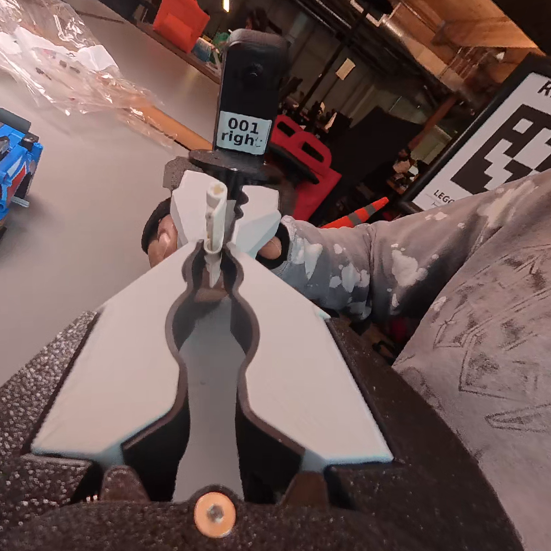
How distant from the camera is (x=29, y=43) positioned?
0.429 meters

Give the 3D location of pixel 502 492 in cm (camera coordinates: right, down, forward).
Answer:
(12.3, 12.4, 23.0)

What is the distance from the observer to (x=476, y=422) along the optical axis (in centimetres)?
26.0

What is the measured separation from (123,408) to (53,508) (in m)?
0.020

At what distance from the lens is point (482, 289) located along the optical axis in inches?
12.70

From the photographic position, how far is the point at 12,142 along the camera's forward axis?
24.5 cm

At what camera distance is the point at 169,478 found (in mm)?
188

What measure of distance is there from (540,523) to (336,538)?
221 mm

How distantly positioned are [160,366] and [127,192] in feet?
1.248

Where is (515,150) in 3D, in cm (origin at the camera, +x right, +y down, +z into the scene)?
(38.2, -20.6, 69.3)

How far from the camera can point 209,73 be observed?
2.446m

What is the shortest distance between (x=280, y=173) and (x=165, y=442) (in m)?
0.235

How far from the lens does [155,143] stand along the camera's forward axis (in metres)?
0.598

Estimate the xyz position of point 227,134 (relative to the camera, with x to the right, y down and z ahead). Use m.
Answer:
(-0.043, -0.109, 0.283)

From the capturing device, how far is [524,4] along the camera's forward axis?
3.860 m

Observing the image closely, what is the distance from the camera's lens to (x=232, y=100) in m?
0.263
